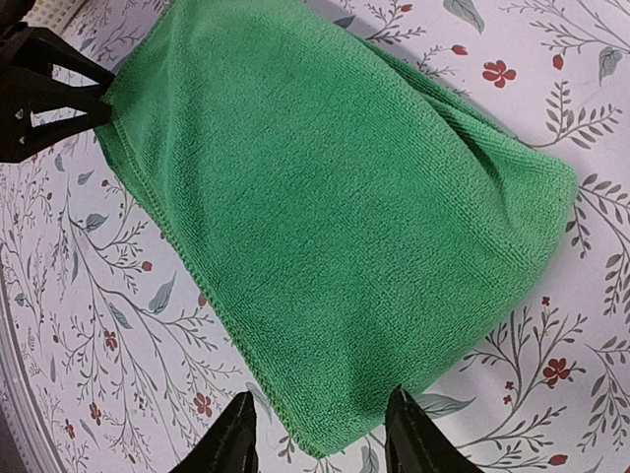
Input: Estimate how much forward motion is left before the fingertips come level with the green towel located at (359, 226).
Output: Roughly 2.4 inches
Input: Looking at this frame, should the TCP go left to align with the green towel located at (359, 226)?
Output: No
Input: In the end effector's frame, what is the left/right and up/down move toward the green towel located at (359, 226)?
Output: Right: 0.6 inches and up: 1.3 inches
